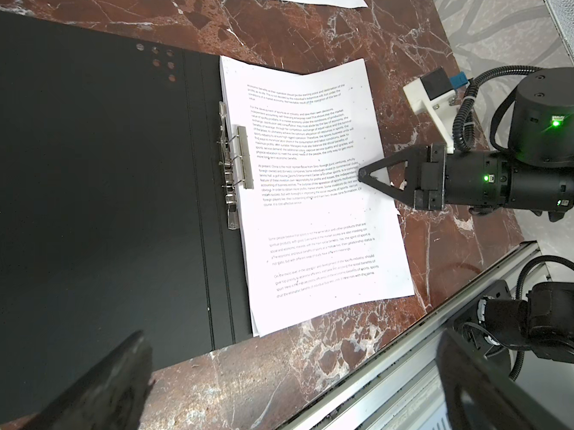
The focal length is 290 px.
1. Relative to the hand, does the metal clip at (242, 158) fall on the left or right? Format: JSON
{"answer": "left"}
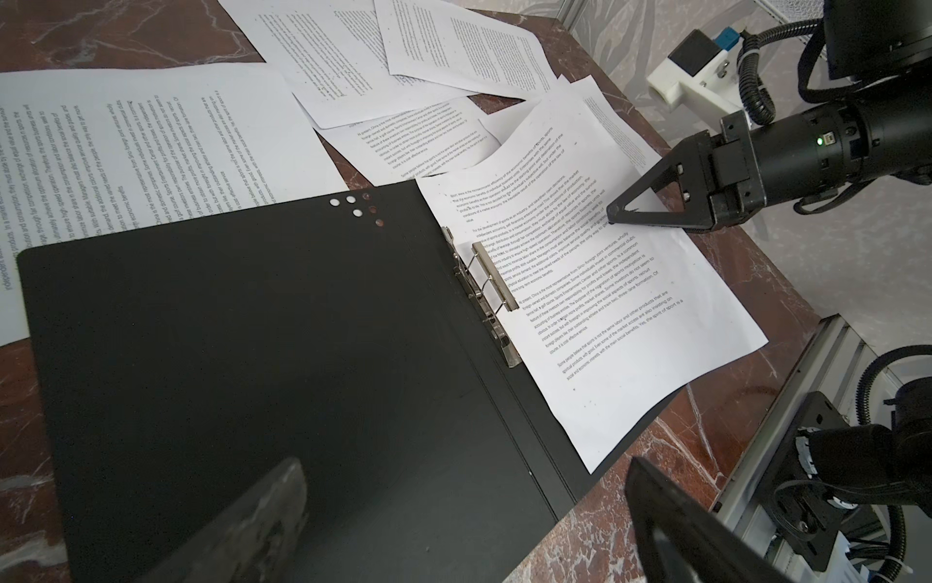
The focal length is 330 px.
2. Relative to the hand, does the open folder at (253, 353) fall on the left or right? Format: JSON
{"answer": "left"}
